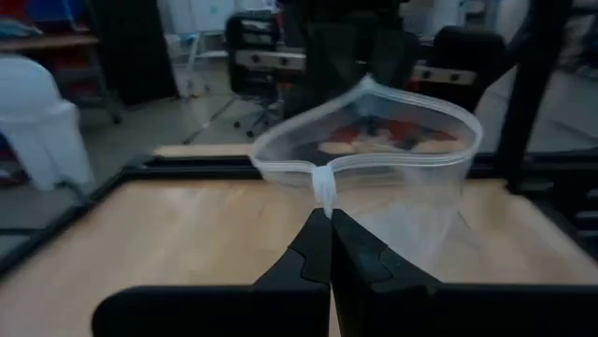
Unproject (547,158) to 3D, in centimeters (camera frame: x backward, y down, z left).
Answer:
(-55.6, -2.3, -45.8)

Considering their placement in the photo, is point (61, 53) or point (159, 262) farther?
point (61, 53)

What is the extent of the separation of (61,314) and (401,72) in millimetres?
417

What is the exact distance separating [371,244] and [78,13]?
507.0cm

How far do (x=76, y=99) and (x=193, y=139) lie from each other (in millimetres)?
1960

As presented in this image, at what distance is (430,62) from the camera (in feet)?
0.706

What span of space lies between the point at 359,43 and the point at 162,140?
3.247 metres

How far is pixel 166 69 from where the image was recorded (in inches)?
174.45

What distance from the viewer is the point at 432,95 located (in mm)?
228

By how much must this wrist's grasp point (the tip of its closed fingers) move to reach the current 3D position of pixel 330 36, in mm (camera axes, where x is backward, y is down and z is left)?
(-81, -104, -8)

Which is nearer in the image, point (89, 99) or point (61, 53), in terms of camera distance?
point (61, 53)

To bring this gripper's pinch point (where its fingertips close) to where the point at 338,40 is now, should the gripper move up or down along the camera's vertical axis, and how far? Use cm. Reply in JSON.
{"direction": "up", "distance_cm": 10.1}

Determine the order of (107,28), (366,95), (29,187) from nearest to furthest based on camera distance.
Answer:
(366,95), (29,187), (107,28)

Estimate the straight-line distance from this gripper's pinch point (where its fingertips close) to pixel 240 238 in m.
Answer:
0.345

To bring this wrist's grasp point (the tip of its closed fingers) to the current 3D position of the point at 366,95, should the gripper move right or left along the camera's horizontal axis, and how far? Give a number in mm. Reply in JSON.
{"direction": "right", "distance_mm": 23}

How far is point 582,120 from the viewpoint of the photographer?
3.076 meters

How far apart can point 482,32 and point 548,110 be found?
423.0 cm

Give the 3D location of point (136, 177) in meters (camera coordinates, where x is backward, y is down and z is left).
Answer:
(-0.608, 0.013, 0.331)

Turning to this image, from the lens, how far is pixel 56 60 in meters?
3.336

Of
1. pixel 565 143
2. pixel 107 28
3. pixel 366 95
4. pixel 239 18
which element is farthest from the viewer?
pixel 107 28

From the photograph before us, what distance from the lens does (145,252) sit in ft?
1.356

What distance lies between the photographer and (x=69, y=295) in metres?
0.352

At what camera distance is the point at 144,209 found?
0.512 meters

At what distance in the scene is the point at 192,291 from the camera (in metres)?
0.035

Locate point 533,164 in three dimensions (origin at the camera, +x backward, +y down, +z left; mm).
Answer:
(-536, -12, -416)

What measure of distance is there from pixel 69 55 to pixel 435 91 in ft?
14.408
